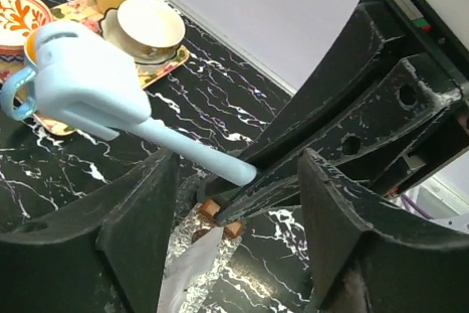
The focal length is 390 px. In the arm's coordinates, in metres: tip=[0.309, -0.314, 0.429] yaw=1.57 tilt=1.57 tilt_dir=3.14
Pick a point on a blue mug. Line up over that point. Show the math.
Blue mug: at (24, 76)
Where the gripper would land: (225, 170)
Offset right in the image ≈ -0.160 m
Offset up in the image ≈ 0.253 m
Image right, in the arm's axes = (cos(yaw), sin(yaw)) = (cos(1.57), sin(1.57)) = (0.001, 1.000)
Image up, in the arm's axes = (-sin(yaw), cos(yaw)) = (-1.000, 0.001)
Move = offset right * image right + offset up * image up = -0.160 * (0.001, 1.000) + 0.253 * (-1.000, 0.001) = (-0.253, -0.160) m
Goal = tip + move = (0.309, -0.314) + (-0.253, -0.160) = (0.056, -0.474) m
Distance to move = sqrt((-0.253)^2 + (-0.160)^2) = 0.299 m
Lined up to begin with (within 0.02 m)? 0.299 >= 0.02, so no
